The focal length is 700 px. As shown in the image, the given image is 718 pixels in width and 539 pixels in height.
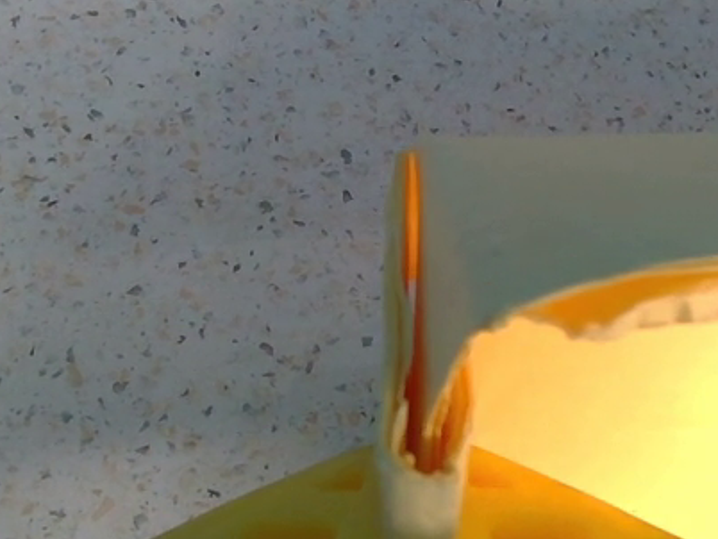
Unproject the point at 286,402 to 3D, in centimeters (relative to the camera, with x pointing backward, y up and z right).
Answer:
(-17.8, -3.3, -1.8)

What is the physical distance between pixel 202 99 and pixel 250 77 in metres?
0.015

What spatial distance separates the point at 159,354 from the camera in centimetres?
17.7

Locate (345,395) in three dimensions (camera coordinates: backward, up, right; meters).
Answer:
(-0.180, -0.032, -0.003)

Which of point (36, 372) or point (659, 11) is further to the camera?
point (659, 11)

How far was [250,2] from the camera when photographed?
0.203 metres

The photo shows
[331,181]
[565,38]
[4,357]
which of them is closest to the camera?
[4,357]

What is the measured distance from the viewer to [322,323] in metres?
0.184

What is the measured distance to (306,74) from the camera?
200 mm

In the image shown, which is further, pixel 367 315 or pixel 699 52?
pixel 699 52

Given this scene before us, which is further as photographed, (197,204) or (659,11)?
(659,11)

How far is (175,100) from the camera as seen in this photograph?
0.193 m

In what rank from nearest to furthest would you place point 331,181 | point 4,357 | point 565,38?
point 4,357 < point 331,181 < point 565,38

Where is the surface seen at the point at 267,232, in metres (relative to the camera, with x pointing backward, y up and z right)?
(-0.187, 0.010, -0.024)

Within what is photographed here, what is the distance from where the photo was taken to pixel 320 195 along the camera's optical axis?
19.2 cm

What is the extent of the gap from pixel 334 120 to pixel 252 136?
2.4cm

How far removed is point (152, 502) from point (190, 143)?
0.091m

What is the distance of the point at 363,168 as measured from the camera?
195mm

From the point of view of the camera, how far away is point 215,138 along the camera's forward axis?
192mm

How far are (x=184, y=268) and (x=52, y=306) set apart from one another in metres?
0.032

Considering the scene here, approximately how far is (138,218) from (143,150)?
0.062 feet

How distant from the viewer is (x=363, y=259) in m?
0.189
